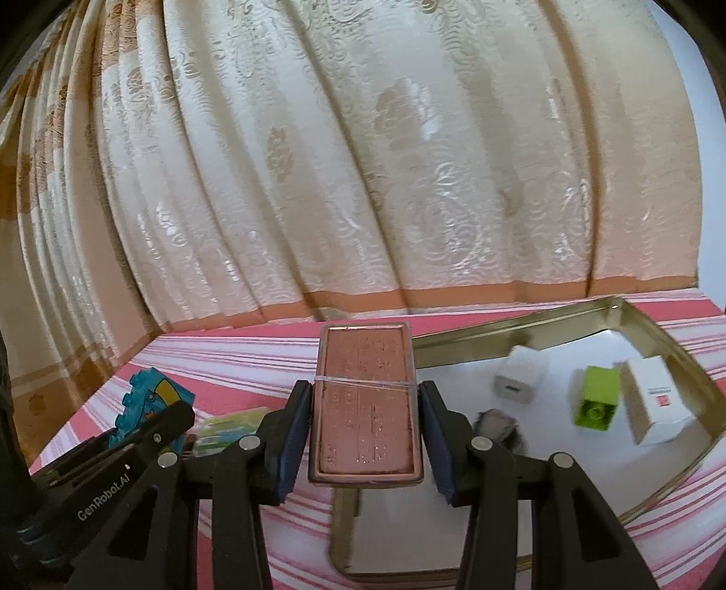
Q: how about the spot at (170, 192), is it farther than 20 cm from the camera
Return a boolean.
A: true
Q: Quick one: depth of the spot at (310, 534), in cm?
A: 14.3
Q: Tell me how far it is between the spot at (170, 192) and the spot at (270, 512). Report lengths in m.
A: 0.497
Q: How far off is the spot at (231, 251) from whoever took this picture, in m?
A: 0.422
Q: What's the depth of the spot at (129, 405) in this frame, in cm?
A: 12.4
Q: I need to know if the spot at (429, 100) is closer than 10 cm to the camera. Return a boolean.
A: false
